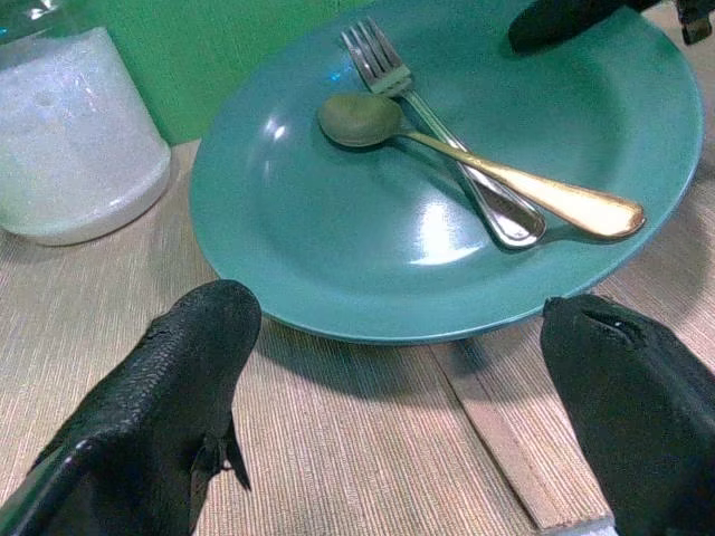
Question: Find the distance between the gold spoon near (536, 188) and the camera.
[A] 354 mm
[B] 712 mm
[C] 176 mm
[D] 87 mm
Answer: [C] 176 mm

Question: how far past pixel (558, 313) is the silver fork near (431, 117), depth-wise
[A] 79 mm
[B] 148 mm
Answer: [B] 148 mm

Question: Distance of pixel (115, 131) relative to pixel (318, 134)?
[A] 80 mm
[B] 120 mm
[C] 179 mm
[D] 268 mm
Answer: [B] 120 mm

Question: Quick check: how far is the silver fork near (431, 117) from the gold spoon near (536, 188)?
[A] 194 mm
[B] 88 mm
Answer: [B] 88 mm

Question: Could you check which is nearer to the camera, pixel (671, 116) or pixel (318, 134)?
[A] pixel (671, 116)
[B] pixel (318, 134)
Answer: [A] pixel (671, 116)

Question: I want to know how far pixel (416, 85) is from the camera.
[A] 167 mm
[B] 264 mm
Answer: [B] 264 mm

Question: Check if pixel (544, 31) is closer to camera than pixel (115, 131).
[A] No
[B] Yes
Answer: [B] Yes

